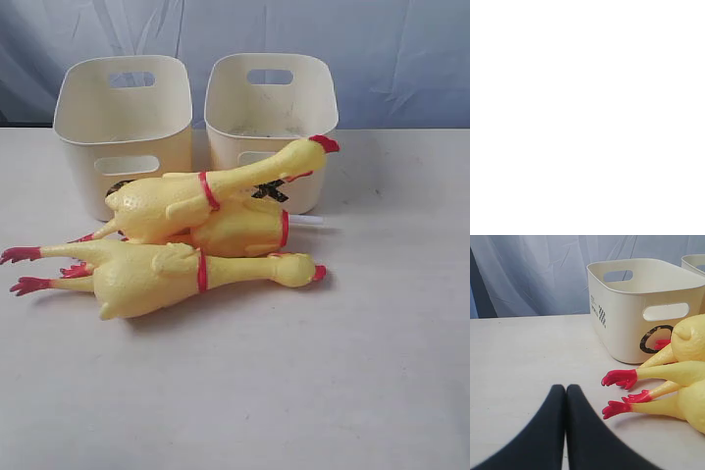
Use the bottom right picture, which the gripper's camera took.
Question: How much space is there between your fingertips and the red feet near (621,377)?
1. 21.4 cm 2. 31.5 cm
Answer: 1.

